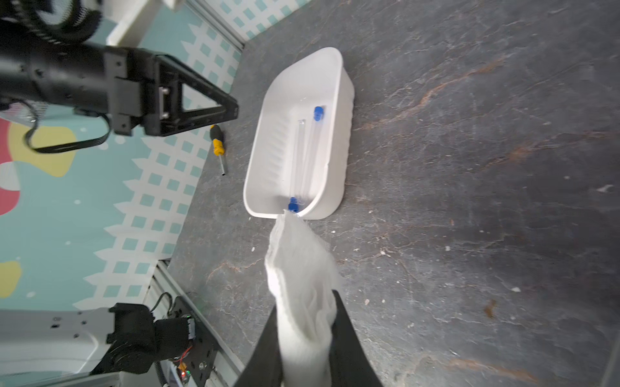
How far forward of the tool tip is the blue cap at (x=317, y=109), along the tool axis, in cm? A rough figure will do. Number only.
33
Are the gripper and the blue cap at (x=317, y=109) aligned to within 2.7cm?
No
How far is the fingertip position from the soft wipe cloth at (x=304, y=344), in cm? A rough figure will do. Number only.
3
